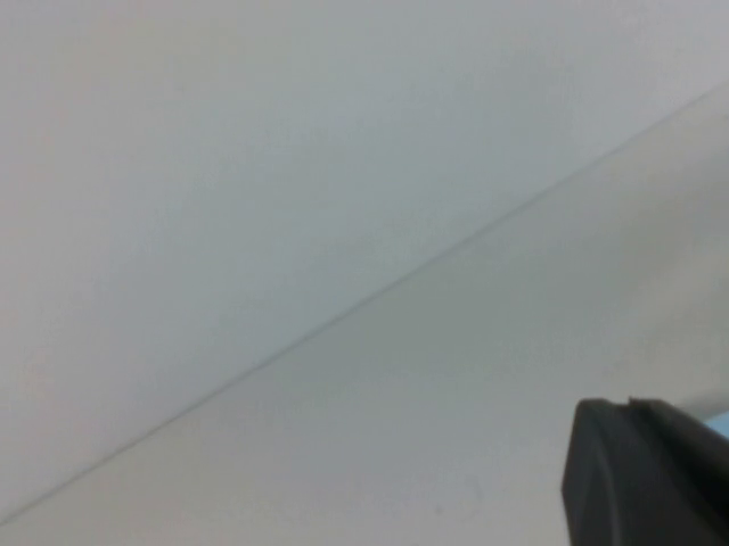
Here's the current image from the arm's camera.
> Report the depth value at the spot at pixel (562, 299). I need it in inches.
21.7 in
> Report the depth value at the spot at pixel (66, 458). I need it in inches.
20.4 in
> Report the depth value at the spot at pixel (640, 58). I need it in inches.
23.6 in
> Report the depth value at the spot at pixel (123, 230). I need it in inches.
17.3 in
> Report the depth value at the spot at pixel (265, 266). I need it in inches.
20.2 in
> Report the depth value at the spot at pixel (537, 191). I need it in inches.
24.8 in
